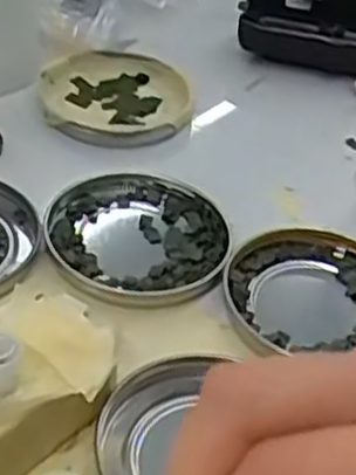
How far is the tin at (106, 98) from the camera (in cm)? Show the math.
Edges: (39, 98), (194, 99)
True span ≈ 8.3 cm
Span in the image = √((194 - 39)² + (99 - 98)²) = 155 px
Focal length ≈ 860 px
Distance from the camera = focal length · true span / span in the image = 860 · 8.3 / 155 = 46.1 cm
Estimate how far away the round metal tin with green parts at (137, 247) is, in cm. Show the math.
Edges: (44, 239), (231, 239)
True span ≈ 8.1 cm
Span in the image = 231 - 44 = 187 px
Distance from the camera = focal length · true span / span in the image = 860 · 8.1 / 187 = 37.3 cm
